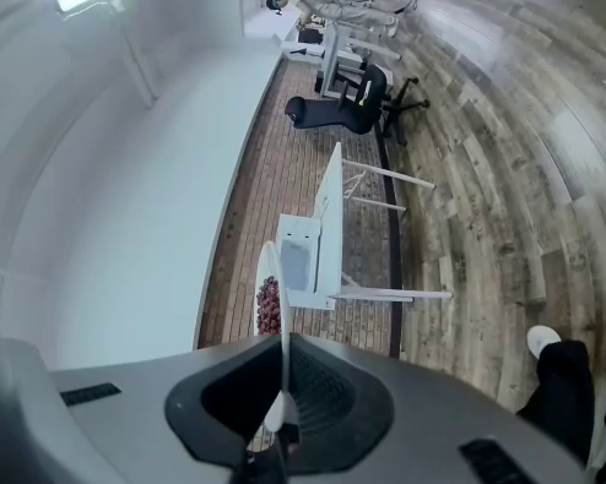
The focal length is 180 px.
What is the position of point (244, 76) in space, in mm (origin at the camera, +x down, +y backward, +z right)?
(-2058, -1795, -686)

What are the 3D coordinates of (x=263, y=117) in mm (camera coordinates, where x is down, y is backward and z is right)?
(-1332, -1736, -407)

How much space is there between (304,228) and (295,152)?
954 mm

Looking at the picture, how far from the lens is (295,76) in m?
2.11

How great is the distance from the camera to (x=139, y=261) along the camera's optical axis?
0.99m

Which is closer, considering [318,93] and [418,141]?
[418,141]

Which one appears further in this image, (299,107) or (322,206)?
(299,107)

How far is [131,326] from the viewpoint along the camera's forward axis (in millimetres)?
853

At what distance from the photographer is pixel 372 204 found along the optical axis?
139.0 centimetres

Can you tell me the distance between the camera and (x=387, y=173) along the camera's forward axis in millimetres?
1064

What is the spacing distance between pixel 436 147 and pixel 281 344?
155.0 cm

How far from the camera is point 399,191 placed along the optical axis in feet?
5.02

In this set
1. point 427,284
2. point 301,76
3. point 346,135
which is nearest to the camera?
point 427,284

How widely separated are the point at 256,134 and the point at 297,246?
4.178ft

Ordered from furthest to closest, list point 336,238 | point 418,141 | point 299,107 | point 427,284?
point 299,107 > point 418,141 > point 427,284 > point 336,238

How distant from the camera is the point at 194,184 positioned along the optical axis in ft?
4.05

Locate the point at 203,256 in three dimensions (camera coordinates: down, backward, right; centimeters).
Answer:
(9.2, -108.6, -63.6)

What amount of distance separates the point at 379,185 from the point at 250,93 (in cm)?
167.4

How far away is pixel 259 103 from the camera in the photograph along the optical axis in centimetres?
166.6

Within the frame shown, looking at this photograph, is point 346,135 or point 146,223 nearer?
point 146,223

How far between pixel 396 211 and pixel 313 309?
3.589 ft

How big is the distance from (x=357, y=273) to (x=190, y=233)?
1.21 m

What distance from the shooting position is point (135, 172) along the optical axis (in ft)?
3.92
